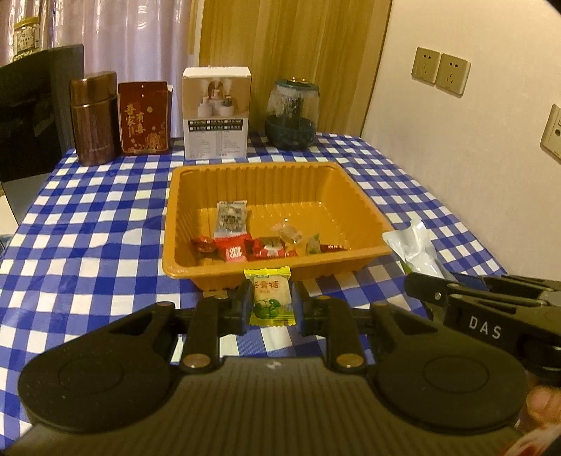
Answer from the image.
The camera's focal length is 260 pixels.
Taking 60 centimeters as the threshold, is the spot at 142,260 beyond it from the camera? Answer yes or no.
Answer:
no
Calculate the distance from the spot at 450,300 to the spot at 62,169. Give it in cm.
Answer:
Close to 68.3 centimeters.
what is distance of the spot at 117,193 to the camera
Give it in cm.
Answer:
That's 40.7 centimeters.
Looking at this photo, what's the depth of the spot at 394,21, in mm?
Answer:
It's about 528 millimeters away.
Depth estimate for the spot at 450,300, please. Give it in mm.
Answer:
Approximately 118 millimeters.
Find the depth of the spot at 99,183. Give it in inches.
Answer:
The spot at 99,183 sits about 16.6 inches away.
